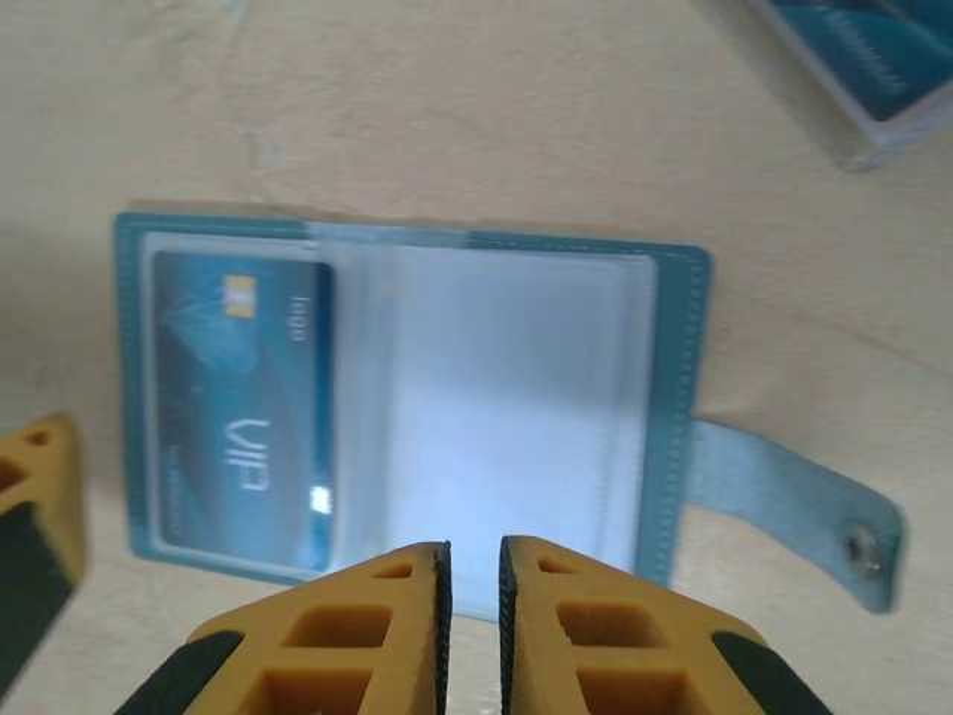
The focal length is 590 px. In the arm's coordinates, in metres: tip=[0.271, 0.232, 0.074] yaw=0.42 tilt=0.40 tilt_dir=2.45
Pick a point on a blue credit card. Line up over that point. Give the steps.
Blue credit card: pixel (240, 393)
Spot straight below the gripper: (520, 462)
Gap right in the picture ≈ -0.076 m
Gap up in the picture ≈ 0.015 m
Picture right, in the arm's axes = (cos(yaw), sin(yaw)) = (cos(0.42), sin(0.42)) = (0.913, 0.408)
Picture up, in the arm's axes = (-sin(yaw), cos(yaw)) = (-0.408, 0.913)
Move = gap right × picture right + gap up × picture up = -0.076 × (0.913, 0.408) + 0.015 × (-0.408, 0.913) = (-0.076, -0.017) m
Goal = tip + move = (0.271, 0.232) + (-0.076, -0.017) = (0.195, 0.215) m
Distance to move = √((-0.076)² + (-0.017)²) = 0.078 m
Lined up before the move (within 0.02 m)? 0.078 ≥ 0.02, so no
